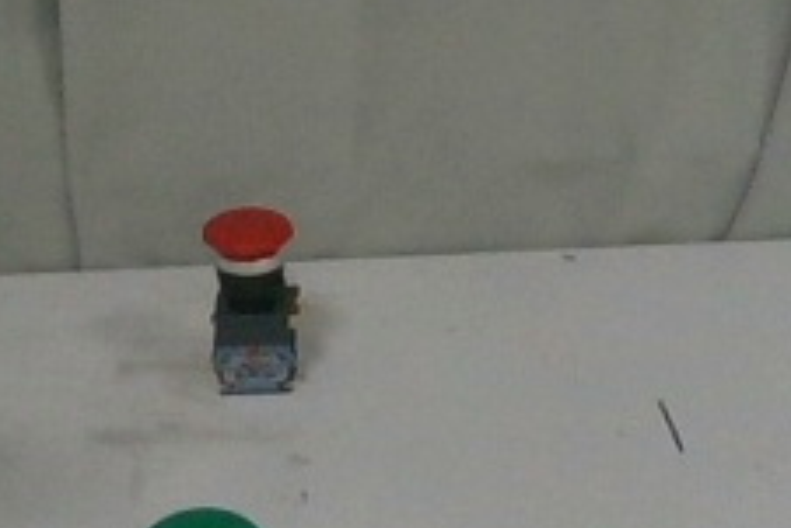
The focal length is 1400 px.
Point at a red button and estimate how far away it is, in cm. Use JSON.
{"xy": [250, 232], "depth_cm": 58.5}
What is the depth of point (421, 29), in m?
0.64
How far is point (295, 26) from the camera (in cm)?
63.3
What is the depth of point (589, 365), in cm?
62.7
